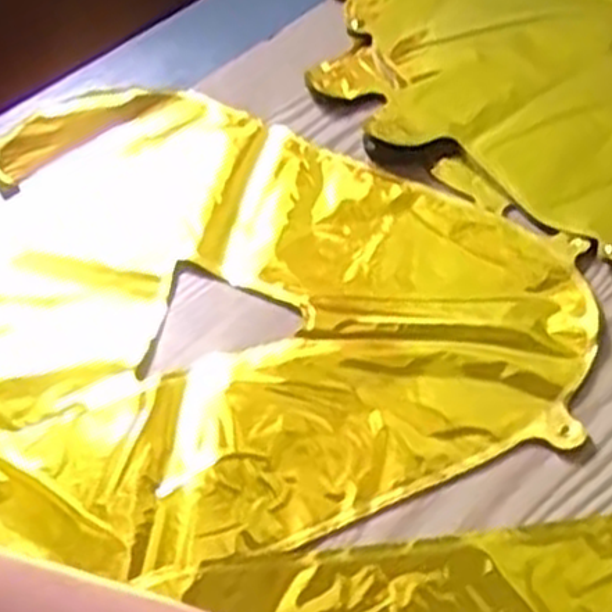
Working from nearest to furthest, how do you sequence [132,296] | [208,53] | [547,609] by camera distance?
[547,609] → [132,296] → [208,53]

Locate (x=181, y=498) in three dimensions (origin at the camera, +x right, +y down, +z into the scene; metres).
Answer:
(-0.049, 0.075, 0.400)

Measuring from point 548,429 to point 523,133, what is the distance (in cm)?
19.7

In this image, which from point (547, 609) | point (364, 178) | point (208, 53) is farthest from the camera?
point (208, 53)

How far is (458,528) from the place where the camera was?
0.377 metres

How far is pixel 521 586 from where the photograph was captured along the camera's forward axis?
35.8cm

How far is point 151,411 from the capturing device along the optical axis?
42.9cm

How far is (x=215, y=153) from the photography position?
0.562 metres

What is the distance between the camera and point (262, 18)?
74.0 centimetres

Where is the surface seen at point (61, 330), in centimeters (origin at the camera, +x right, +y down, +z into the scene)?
(-11.1, 1.1, 46.1)

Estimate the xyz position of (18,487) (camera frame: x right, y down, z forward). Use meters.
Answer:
(-0.116, 0.073, 0.414)

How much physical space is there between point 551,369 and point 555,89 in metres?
0.206

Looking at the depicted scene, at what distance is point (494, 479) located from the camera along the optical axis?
0.390 meters

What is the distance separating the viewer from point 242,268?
1.600ft

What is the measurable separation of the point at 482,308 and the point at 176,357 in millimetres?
138

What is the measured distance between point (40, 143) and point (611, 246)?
33.9cm

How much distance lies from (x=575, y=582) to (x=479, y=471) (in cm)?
5.6

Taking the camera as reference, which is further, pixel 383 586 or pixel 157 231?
pixel 157 231

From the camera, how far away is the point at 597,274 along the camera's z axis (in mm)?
459

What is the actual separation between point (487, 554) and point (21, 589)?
0.537ft

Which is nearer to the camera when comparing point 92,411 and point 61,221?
point 92,411

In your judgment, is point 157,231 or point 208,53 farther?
point 208,53

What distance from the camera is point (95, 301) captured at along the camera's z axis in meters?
0.473
